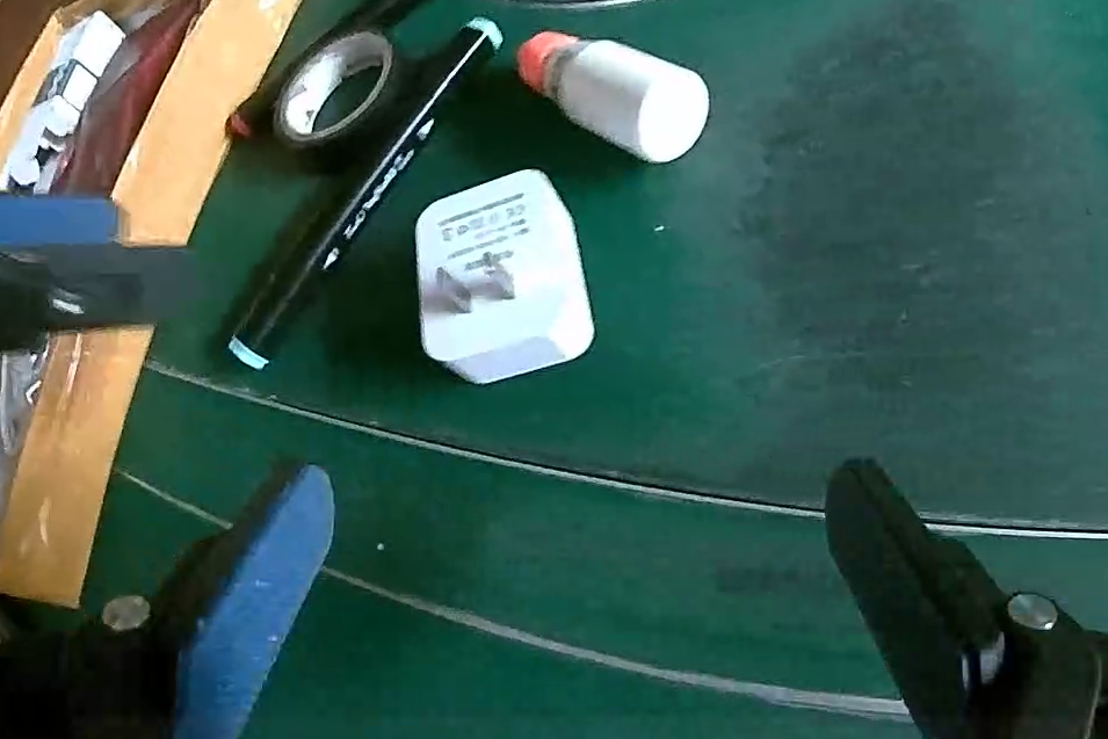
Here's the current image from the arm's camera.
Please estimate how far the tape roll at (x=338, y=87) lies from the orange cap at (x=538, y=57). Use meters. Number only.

0.107

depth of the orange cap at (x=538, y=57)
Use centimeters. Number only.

22.6

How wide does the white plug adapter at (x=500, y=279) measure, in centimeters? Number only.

4.5

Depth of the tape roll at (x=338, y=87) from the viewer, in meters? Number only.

0.285

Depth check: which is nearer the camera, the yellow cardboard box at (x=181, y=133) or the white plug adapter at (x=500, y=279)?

white plug adapter

